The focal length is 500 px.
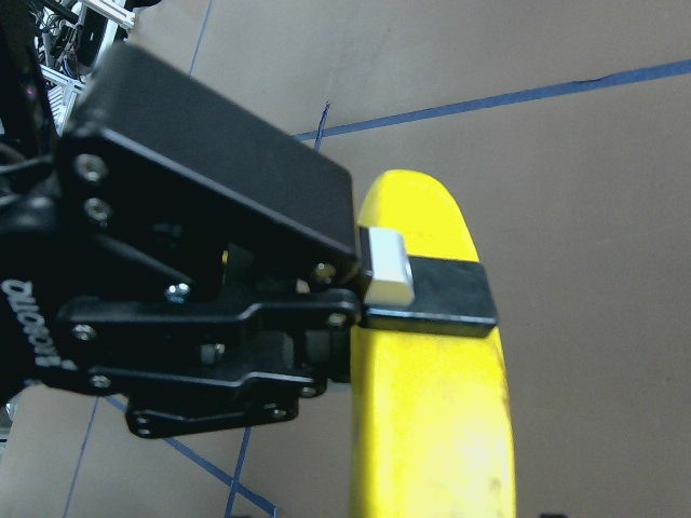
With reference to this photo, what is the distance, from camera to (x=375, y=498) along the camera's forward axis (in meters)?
0.104

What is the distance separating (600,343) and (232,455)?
392 millimetres

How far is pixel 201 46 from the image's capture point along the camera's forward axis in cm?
88.4

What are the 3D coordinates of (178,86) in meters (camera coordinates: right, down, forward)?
(-0.036, -0.037, 0.108)

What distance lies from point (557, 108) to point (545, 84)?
0.026 m

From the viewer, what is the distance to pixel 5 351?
125 millimetres

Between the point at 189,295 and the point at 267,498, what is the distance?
43.7 centimetres

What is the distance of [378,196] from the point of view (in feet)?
0.529

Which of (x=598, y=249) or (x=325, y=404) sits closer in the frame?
(x=598, y=249)

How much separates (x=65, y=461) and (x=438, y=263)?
914 mm

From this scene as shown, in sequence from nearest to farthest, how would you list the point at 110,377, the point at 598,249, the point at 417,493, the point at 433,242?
the point at 417,493, the point at 110,377, the point at 433,242, the point at 598,249

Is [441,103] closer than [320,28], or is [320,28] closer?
[441,103]

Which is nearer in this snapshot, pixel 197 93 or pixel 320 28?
pixel 197 93

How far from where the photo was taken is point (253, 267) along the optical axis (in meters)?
0.126

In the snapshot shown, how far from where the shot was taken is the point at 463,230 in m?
0.154

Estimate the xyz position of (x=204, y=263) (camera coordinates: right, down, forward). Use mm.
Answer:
(-32, 1, 111)

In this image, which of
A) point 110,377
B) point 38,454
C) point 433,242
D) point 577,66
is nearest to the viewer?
point 110,377

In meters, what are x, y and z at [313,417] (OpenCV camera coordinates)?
(-0.031, 0.151, 0.471)

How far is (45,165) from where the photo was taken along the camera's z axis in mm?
110

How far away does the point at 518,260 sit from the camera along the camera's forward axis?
0.371m

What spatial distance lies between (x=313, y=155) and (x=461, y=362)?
2.51 inches

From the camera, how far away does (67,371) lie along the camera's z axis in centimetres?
12.9

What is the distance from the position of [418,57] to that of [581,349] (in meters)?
0.323
